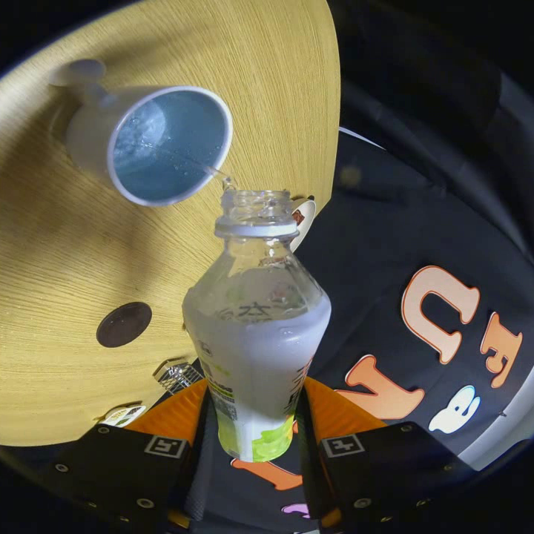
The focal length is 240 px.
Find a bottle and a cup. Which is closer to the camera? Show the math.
Bottle: at (255, 308), depth: about 7.9 cm
Cup: at (150, 132), depth: about 14.6 cm
Depths: 7.9 < 14.6
Closer: bottle
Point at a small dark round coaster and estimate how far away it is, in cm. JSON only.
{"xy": [123, 325], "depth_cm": 34.8}
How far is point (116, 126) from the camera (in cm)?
7.2
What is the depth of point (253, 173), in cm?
34.1
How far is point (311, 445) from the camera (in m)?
0.070
